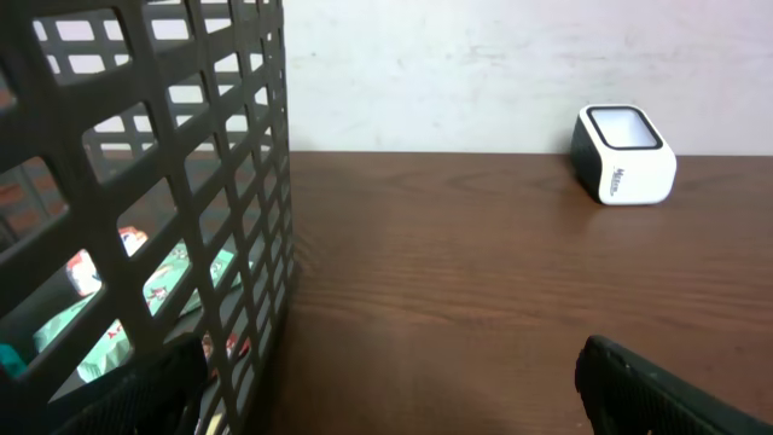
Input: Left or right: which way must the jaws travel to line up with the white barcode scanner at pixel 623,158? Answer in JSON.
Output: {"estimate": "right"}
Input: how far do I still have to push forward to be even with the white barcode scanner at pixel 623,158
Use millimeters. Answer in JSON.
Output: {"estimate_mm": 357}
